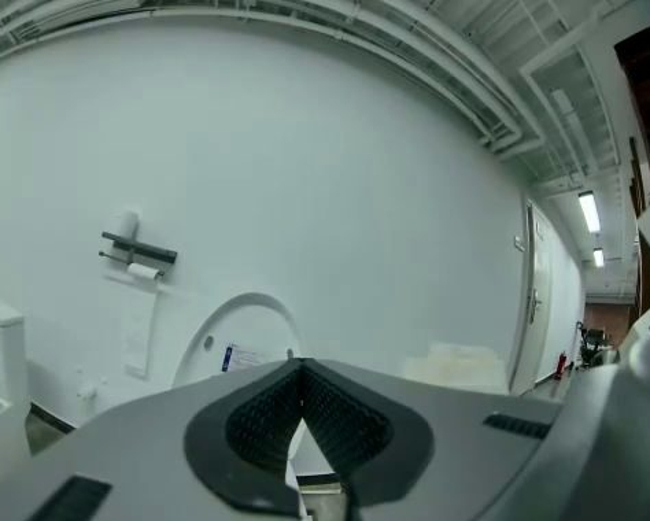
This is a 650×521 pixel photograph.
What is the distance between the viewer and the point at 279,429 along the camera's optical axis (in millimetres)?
73

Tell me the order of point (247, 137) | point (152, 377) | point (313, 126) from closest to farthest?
point (152, 377), point (247, 137), point (313, 126)

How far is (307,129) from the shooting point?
0.90m

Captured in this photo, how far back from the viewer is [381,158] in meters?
1.03

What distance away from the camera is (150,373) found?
0.58m

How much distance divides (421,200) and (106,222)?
152.6 cm

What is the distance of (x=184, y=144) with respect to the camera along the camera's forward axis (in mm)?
690

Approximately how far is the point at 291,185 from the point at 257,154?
0.677ft

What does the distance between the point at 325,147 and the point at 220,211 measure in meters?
0.57

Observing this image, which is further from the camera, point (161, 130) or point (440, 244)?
point (440, 244)

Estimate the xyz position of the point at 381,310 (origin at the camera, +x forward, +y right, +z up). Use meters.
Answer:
(0.956, 0.270, -0.234)

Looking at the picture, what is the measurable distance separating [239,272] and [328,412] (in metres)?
0.75

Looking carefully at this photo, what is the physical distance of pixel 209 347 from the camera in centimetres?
53.2

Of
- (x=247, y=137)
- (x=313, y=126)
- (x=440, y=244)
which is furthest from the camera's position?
(x=440, y=244)

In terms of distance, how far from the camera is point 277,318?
655 millimetres

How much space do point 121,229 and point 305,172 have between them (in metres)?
0.77

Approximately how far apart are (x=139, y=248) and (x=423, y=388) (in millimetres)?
827

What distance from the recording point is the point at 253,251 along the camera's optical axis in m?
0.77

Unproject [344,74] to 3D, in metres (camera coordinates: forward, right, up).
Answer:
(1.017, 0.153, 1.128)

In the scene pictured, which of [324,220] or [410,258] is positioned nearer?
[324,220]

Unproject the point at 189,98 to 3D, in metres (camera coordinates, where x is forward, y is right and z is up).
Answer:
(0.702, -0.613, 0.782)

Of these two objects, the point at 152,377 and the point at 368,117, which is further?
the point at 368,117

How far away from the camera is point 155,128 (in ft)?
2.11
